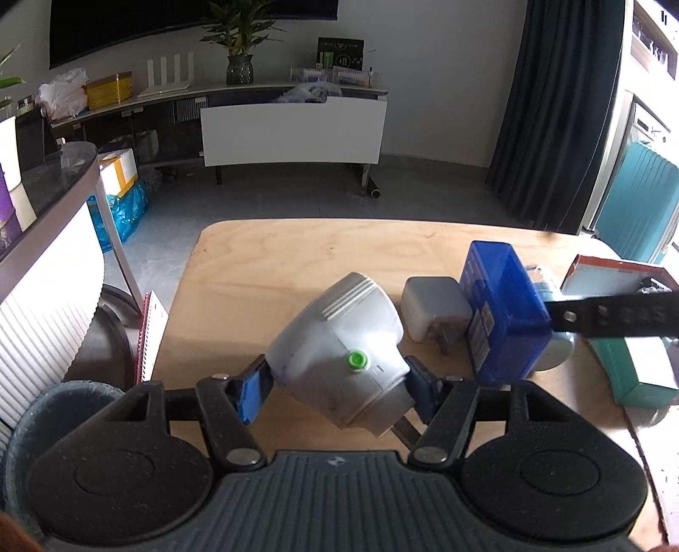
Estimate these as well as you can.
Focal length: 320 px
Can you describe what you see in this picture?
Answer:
My gripper is holding a white object with a green button above a light wooden table with a blue box and other small items on it, in a room with a desk and a dark curtain behind.
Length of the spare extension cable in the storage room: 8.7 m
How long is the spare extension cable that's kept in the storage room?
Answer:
8.7 m
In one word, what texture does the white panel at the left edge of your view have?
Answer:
Ridged
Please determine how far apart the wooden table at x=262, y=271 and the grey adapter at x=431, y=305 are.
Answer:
About 5.4 inches, straight-line.
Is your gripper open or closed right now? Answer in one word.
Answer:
Closed
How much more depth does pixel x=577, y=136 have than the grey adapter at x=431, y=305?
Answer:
Pixel x=577, y=136 is 26.1 inches farther back.
